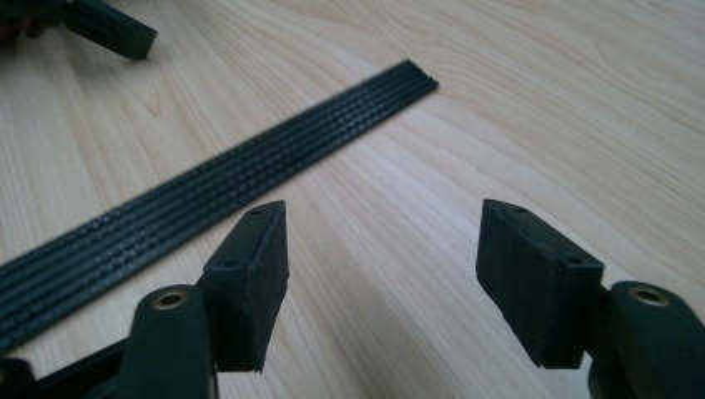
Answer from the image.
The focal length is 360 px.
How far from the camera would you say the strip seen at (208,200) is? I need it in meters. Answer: 0.162 m, roughly.
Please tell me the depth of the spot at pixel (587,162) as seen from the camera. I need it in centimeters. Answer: 16.7 cm or so.
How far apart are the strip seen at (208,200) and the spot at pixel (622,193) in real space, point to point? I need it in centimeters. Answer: Around 18.3 cm.
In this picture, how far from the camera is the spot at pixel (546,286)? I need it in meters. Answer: About 0.070 m from the camera.
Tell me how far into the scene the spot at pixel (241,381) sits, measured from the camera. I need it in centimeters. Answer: It's roughly 12.5 cm from the lens.
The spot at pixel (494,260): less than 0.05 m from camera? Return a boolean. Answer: false
